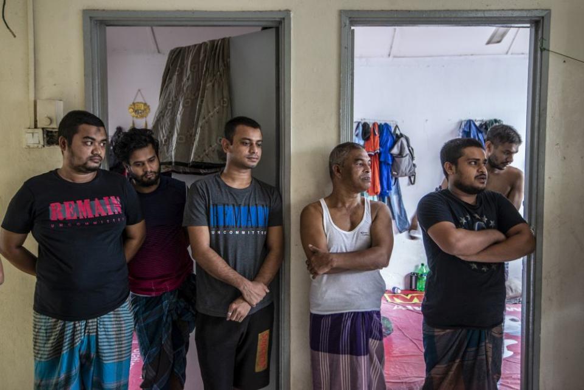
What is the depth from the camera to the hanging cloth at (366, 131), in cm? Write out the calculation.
Edges: (366, 121), (365, 140)
Physical size across the line of sight ≈ 21.4 cm
Size in pixels = √((366 - 365)² + (140 - 121)²) = 19 px
Focal length ≈ 400 px
Distance from the camera = focal length × physical size / size in pixels = 400 × 21.4 / 19 = 450.5 cm
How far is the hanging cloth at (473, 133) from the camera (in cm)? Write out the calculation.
Edges: (458, 125), (485, 135)
Physical size across the line of sight ≈ 30.9 cm
Size in pixels = √((485 - 458)² + (135 - 125)²) = 29 px
Distance from the camera = focal length × physical size / size in pixels = 400 × 30.9 / 29 = 426.2 cm
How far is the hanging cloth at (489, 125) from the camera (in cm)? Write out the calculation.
Edges: (483, 133), (501, 120)
Physical size across the line of sight ≈ 25.2 cm
Size in pixels = √((501 - 483)² + (133 - 120)²) = 22 px
Distance from the camera = focal length × physical size / size in pixels = 400 × 25.2 / 22 = 458.2 cm
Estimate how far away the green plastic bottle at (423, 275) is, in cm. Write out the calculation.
Edges: (424, 263), (418, 291)
Physical size across the line of sight ≈ 32.4 cm
Size in pixels = √((424 - 418)² + (291 - 263)²) = 29 px
Distance from the camera = focal length × physical size / size in pixels = 400 × 32.4 / 29 = 446.9 cm
